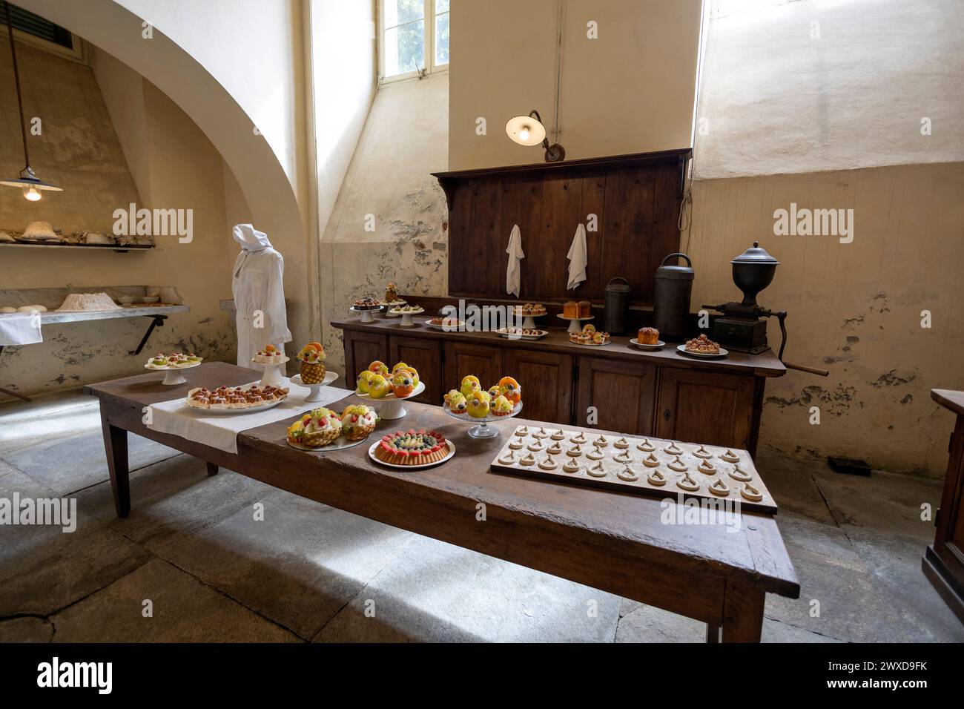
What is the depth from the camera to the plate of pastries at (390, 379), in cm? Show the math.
Edge pixels: (356, 385), (423, 385)
Physical size parallel to the image plane ≈ 34.7 cm
Size in the image = 423 − 356 = 67 px
Focal length ≈ 460 px
Distance from the camera = focal length × physical size ÷ size in the image = 460 × 34.7 ÷ 67 = 238.2 cm
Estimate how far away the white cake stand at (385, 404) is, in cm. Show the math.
Edge pixels: (355, 394), (425, 386)
Physical size parallel to the image plane ≈ 37.4 cm
Size in the image = √((425 − 355)² + (394 − 386)²) = 70 px
Distance from the camera = focal length × physical size ÷ size in the image = 460 × 37.4 ÷ 70 = 245.8 cm
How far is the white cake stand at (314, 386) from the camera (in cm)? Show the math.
Edge pixels: (290, 378), (338, 378)
Physical size parallel to the image plane ≈ 28.4 cm
Size in the image = 338 − 290 = 48 px
Distance from the camera = focal length × physical size ÷ size in the image = 460 × 28.4 ÷ 48 = 272.2 cm
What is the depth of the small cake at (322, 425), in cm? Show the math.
Edge pixels: (321, 407), (321, 447)
Physical size parallel to the image plane ≈ 17.9 cm
Size in the image = 447 − 407 = 40 px
Distance from the camera = focal length × physical size ÷ size in the image = 460 × 17.9 ÷ 40 = 205.8 cm
